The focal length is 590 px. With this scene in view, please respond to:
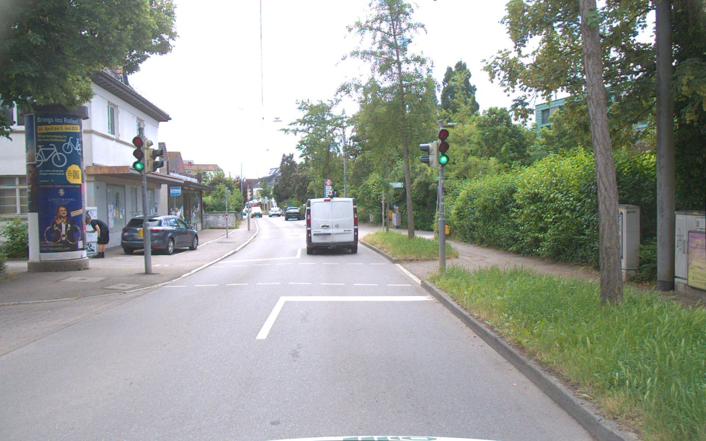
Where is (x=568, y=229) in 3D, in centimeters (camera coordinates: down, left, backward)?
(32, -533, -1507)

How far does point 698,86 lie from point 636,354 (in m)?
5.95

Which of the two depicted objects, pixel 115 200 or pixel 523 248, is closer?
pixel 523 248

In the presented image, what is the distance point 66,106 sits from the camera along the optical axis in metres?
14.7

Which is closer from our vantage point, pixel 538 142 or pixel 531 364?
pixel 531 364

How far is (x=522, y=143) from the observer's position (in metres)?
45.9

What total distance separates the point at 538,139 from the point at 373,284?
125ft

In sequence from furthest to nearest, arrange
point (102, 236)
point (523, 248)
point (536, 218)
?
point (102, 236) > point (523, 248) > point (536, 218)

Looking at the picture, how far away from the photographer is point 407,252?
17.5 metres

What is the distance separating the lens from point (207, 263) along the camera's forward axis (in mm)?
18626

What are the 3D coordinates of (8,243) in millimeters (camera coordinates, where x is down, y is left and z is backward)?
(810, 11308, -19182)

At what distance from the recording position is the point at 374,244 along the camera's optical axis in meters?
24.1

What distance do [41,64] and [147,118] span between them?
63.6 ft

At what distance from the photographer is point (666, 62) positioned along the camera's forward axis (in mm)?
10582

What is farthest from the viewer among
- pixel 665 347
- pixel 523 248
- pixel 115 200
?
pixel 115 200

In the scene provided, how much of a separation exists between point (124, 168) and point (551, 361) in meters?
20.1

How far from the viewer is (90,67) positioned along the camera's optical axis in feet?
37.7

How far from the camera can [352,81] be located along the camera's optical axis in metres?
21.1

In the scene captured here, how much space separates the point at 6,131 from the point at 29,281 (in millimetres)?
3087

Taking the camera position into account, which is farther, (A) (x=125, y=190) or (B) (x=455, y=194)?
(B) (x=455, y=194)

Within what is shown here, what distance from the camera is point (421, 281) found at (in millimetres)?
12683

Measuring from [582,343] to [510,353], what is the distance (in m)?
0.94

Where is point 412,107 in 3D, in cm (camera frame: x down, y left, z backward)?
(-359, -184, -2047)
